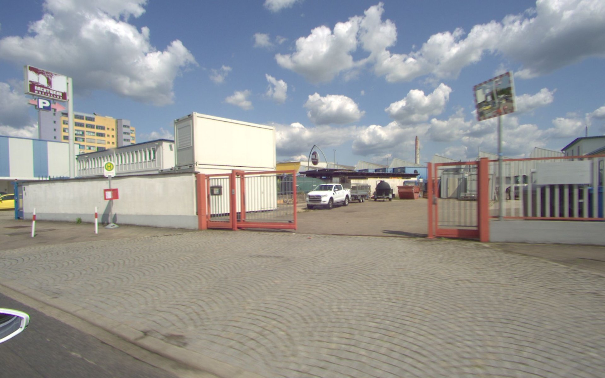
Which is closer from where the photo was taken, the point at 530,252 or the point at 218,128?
the point at 530,252

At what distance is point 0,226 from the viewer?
14107 millimetres

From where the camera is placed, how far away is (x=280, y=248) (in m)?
8.11

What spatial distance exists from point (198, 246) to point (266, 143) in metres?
13.3

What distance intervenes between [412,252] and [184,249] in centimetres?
580

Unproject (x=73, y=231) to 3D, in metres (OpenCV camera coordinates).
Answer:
(-8.79, 1.37, 11.84)

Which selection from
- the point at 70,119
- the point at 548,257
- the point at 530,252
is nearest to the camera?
the point at 548,257

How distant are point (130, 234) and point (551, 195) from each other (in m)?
12.6

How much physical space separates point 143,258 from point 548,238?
372 inches

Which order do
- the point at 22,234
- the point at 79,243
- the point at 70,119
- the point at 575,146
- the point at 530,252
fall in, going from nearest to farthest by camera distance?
the point at 530,252, the point at 79,243, the point at 22,234, the point at 70,119, the point at 575,146

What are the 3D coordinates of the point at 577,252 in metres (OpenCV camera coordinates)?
(5.72, 1.15, 6.44)

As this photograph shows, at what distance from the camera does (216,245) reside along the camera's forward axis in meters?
8.69

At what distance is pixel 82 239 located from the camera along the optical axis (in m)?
10.3

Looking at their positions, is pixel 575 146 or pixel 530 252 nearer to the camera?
pixel 530 252

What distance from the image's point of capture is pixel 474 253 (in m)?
6.73

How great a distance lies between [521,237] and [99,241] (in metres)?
12.0

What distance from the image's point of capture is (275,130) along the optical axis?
71.0 ft

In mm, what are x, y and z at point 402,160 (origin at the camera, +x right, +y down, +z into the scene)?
(22921, -7580, 71310)

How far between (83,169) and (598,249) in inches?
2532

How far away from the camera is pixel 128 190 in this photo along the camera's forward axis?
13.1 metres

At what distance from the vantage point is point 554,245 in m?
7.10

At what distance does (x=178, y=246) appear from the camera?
8.60 metres

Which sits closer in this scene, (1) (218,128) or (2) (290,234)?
(2) (290,234)
